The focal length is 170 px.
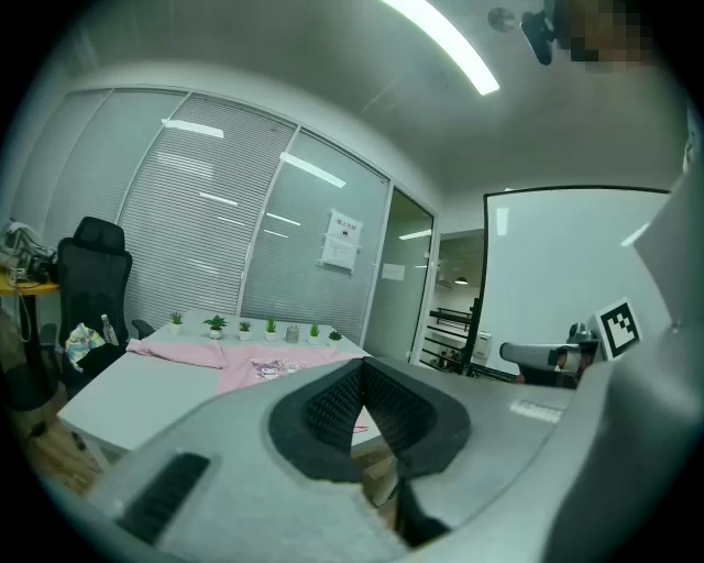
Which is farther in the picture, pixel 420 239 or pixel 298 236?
pixel 420 239

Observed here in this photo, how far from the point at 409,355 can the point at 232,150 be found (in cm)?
295.1

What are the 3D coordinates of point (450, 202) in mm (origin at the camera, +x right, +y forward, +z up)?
(1451, 2277, 1186)

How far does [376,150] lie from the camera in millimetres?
1617

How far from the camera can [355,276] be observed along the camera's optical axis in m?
1.542

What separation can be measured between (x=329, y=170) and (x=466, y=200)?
2007 mm

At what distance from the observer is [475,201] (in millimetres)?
1944

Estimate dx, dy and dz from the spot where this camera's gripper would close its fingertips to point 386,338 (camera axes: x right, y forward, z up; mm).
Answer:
(346, 1838, -680)

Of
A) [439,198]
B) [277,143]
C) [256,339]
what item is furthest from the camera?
[439,198]

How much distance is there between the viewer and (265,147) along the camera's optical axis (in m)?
1.015

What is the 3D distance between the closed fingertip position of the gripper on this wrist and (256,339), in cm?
81.9

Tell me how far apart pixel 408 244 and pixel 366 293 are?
0.913 m

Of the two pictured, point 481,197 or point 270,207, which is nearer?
point 270,207

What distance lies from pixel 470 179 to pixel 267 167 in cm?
271.8

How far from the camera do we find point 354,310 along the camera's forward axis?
1.554 m

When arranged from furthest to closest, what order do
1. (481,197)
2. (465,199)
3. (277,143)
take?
(465,199), (481,197), (277,143)

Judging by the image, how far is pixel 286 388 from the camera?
0.067 meters

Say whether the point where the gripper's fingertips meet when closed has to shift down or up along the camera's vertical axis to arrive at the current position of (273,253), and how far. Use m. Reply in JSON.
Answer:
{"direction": "up", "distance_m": 0.237}

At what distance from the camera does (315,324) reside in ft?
2.849

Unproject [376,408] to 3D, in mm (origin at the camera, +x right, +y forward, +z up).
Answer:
(12, 89, -82)

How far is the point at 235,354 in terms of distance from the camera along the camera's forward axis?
50.2 cm

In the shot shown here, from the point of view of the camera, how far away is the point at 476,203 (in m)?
1.929

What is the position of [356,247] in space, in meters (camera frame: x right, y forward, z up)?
(-0.007, 1.513, 0.281)

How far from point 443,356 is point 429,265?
1294 millimetres

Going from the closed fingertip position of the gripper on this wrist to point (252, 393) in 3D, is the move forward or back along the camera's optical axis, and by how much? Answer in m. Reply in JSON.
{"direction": "back", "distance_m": 0.051}

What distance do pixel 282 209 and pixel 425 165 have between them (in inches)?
86.42

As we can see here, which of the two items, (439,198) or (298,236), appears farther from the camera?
(439,198)
